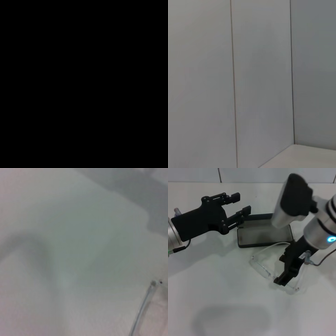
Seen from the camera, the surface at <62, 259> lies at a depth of 29.5 centimetres.
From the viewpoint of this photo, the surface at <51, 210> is 33.0 centimetres away.
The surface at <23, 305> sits 27.4 centimetres from the camera.
